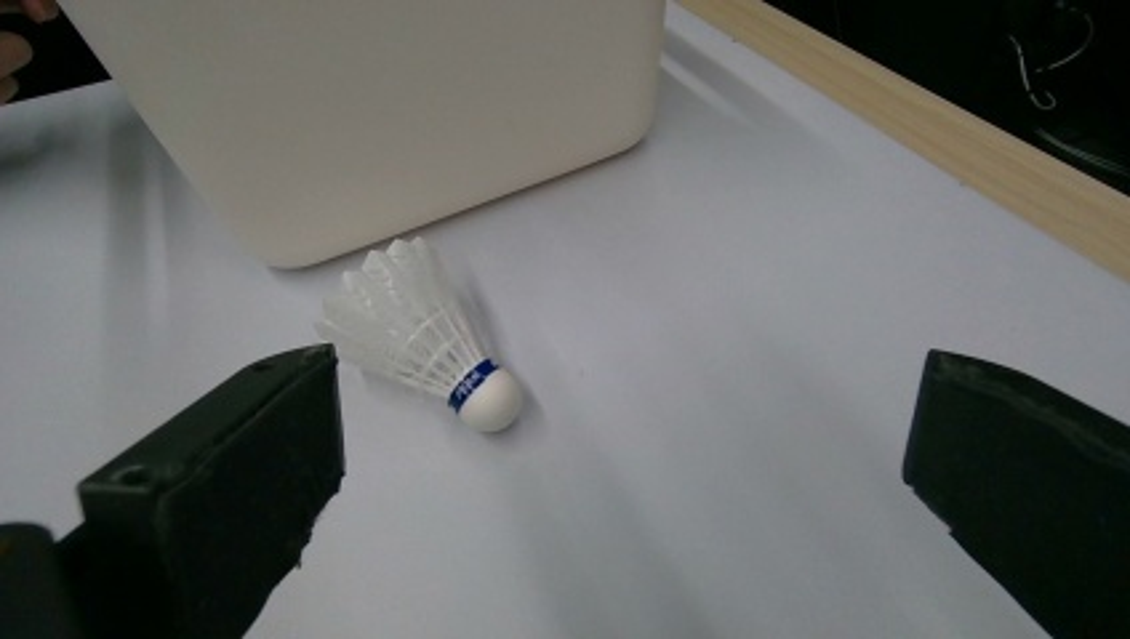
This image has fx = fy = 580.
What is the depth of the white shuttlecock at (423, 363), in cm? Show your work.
True size ≈ 7.0 cm
Opposite edges: (361, 268), (459, 417)
Size in pixels = √((459 - 361)² + (417 - 268)²) = 178 px
Depth = focal length · true size / size in pixels = 580 · 7.0 / 178 = 22.8 cm
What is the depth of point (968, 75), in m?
1.152
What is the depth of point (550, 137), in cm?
30.3
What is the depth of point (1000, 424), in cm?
7.1
